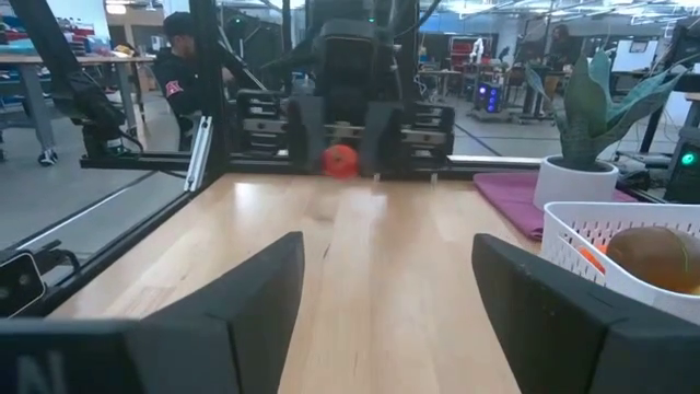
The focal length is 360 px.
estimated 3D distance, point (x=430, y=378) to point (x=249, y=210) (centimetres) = 35.4
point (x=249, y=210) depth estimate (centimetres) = 52.5
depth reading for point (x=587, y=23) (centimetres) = 383.5
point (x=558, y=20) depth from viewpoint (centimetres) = 390.7
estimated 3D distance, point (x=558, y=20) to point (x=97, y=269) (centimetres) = 482.7
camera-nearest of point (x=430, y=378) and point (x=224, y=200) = point (x=430, y=378)
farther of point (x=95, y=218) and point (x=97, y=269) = point (x=95, y=218)
